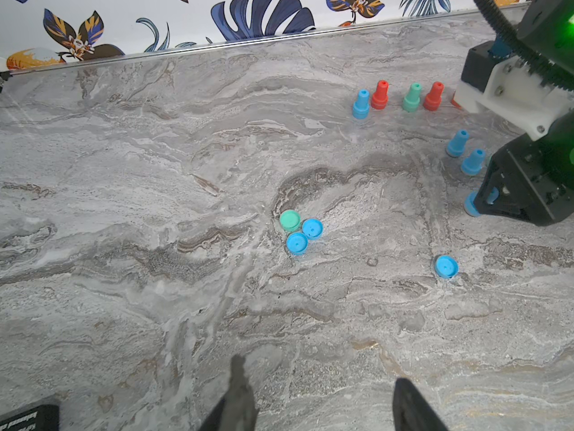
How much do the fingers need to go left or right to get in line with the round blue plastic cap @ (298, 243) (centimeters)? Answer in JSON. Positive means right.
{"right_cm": -3.0}

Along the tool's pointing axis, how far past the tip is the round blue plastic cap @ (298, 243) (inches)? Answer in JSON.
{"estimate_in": 10.2}

